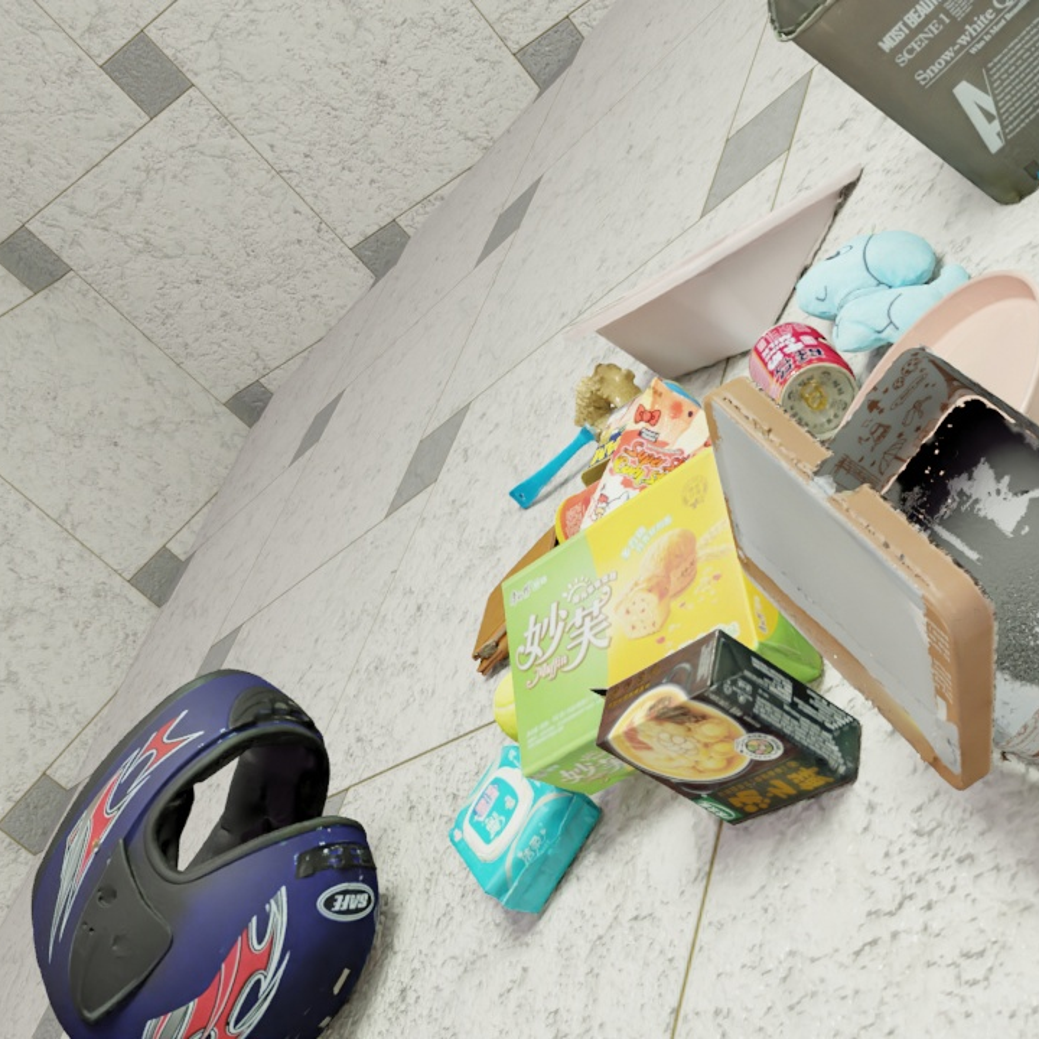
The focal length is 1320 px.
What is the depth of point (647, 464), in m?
1.044
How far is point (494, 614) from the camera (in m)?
1.218
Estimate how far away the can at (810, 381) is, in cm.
99.1
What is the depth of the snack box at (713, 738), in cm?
77.1
